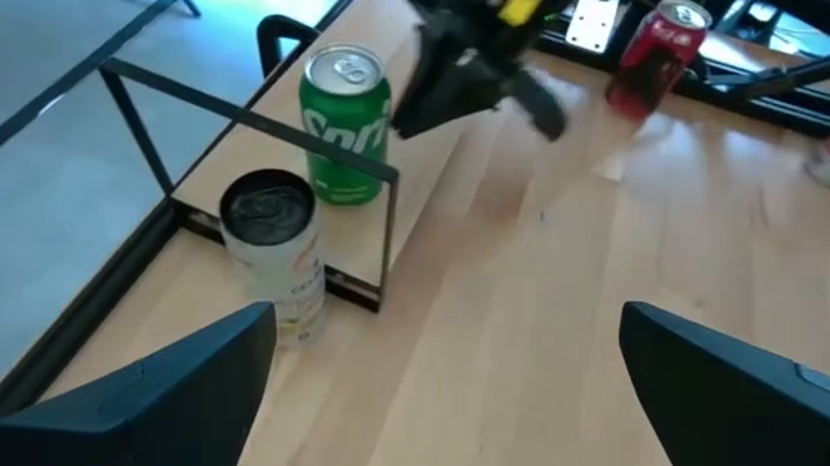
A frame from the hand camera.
the green can at [346, 131] sideways correction	left by 4.6 centimetres
the white can at [276, 248] horizontal offset from tool tip	left by 7.7 centimetres
